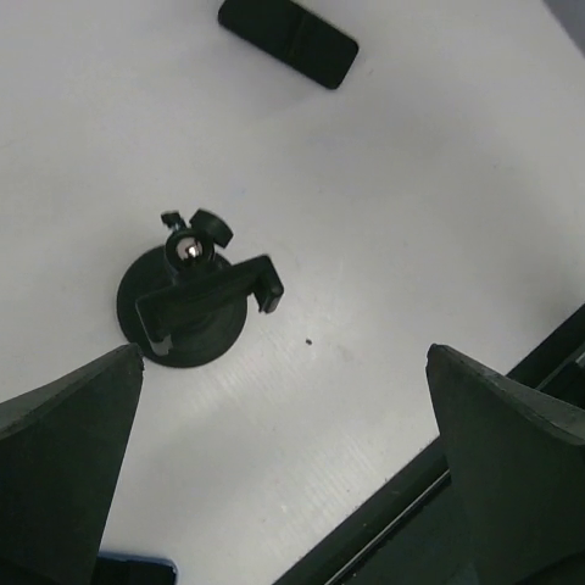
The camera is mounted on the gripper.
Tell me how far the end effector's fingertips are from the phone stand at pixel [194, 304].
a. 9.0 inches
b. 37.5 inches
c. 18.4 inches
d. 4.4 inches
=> d. 4.4 inches
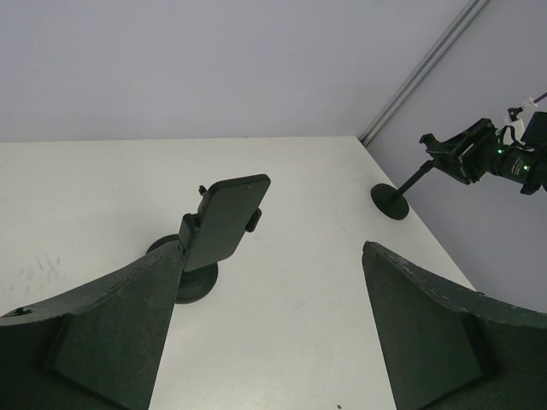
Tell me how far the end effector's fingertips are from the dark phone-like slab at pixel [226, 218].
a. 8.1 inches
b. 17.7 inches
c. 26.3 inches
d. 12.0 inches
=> a. 8.1 inches
